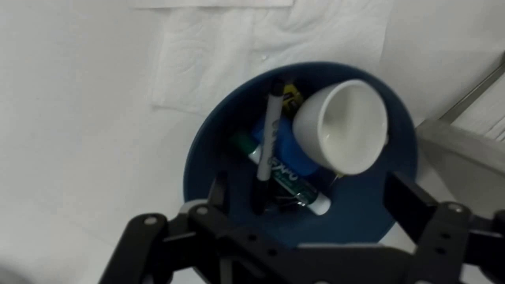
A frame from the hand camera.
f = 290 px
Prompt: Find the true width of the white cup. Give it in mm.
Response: 62 mm.

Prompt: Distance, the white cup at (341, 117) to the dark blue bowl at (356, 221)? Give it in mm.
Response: 100 mm.

